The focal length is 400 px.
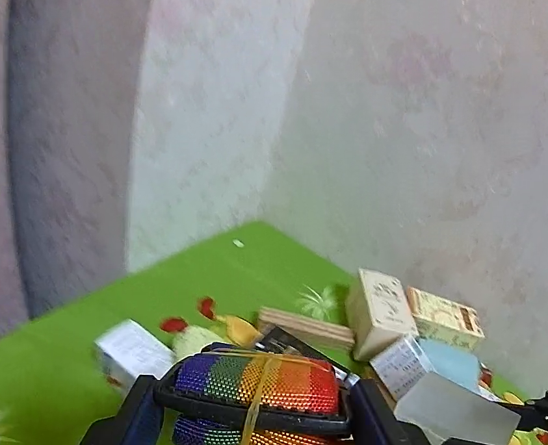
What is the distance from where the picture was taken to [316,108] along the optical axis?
0.501m

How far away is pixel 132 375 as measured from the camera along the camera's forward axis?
270 mm

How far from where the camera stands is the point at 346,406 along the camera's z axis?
3.93 inches

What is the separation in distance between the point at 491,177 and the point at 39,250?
64.8 cm

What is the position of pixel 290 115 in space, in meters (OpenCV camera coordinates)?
(0.022, -0.143, 0.523)

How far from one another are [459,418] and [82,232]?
45.1 centimetres

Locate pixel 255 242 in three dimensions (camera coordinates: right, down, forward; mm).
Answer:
(-26, 27, 543)

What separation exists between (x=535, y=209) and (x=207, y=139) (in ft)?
1.224

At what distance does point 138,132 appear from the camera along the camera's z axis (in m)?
0.349

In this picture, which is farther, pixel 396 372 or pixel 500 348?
pixel 500 348

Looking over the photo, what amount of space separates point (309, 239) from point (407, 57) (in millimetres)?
283

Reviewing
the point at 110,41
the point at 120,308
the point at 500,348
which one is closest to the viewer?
the point at 110,41

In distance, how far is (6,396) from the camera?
9.88 inches

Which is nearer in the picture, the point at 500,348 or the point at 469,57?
the point at 469,57

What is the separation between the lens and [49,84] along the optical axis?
1.338 ft

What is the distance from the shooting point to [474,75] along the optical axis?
1.237ft

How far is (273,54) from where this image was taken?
1.467 feet

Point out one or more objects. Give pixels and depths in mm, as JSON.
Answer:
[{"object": "green table", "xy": [34, 392], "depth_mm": 264}]
